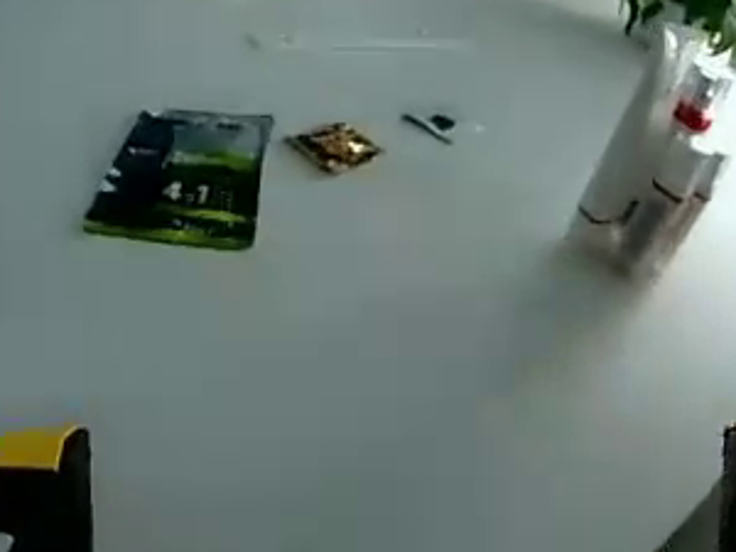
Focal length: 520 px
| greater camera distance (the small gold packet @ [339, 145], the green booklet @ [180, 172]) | small gold packet |
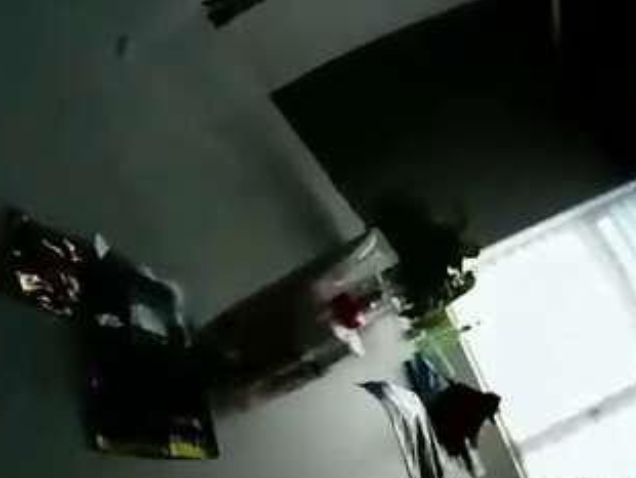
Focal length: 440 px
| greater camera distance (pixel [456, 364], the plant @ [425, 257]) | pixel [456, 364] |
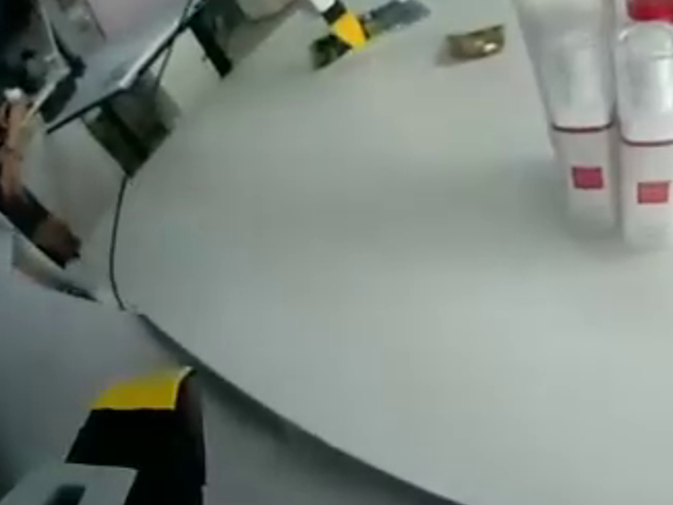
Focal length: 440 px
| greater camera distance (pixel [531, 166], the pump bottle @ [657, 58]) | pixel [531, 166] |
